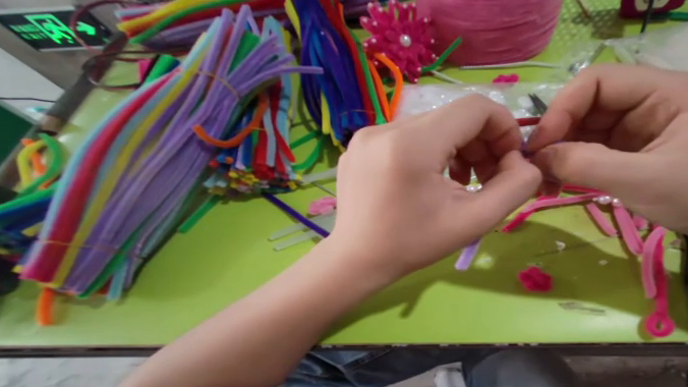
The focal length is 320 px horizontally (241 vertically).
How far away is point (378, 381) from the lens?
357mm

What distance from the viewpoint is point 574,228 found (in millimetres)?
216

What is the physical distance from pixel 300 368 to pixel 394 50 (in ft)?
1.617

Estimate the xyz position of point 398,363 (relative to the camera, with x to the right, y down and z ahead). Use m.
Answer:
(0.059, 0.284, 0.354)

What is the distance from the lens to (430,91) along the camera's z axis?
360 millimetres

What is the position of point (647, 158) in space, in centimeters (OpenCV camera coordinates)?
(11.4, -2.2, 10.7)

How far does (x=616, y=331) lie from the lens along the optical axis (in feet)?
0.481

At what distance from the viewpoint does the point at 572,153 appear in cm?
11.8

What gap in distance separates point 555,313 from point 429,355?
0.864 feet

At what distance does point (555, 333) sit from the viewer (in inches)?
6.25

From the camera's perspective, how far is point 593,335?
0.493 feet

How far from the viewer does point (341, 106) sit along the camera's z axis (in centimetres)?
33.5

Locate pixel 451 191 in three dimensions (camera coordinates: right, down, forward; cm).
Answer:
(4.6, -0.2, 14.0)

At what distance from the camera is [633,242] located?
0.611 ft
